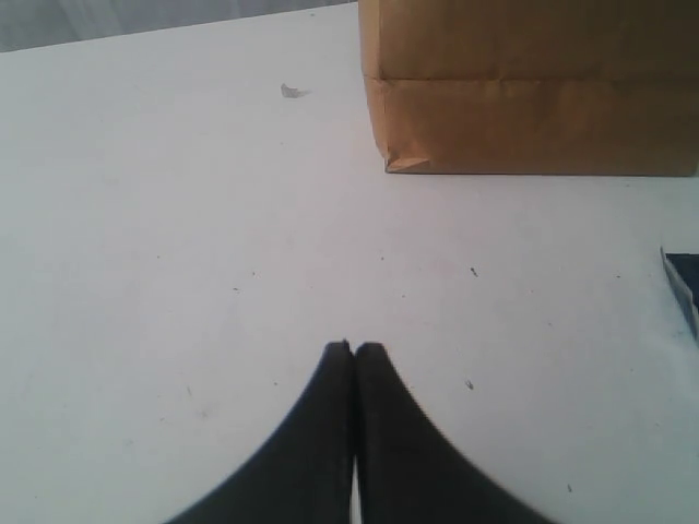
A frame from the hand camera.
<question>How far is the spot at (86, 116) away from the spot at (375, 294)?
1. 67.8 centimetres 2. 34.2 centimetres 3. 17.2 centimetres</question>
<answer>2. 34.2 centimetres</answer>
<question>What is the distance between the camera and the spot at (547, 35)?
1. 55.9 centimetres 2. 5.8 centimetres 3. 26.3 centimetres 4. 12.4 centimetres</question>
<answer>3. 26.3 centimetres</answer>
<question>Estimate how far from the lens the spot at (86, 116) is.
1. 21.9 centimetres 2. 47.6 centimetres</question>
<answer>2. 47.6 centimetres</answer>
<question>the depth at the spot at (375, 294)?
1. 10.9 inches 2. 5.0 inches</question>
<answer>1. 10.9 inches</answer>
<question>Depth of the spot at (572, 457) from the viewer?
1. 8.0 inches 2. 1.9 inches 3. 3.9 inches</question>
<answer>1. 8.0 inches</answer>
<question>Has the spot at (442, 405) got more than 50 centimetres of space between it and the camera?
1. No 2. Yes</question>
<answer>1. No</answer>
